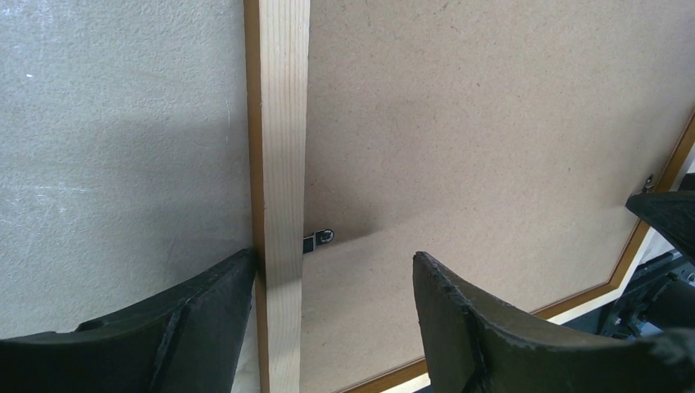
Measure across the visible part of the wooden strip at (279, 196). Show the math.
Actual size ≈ 1.9 cm
Endpoints: (252, 196), (303, 196)
Size in the image = 303 − 252 = 51 px
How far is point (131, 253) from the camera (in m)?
0.127
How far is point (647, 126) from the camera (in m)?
0.260
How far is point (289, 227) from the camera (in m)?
0.137
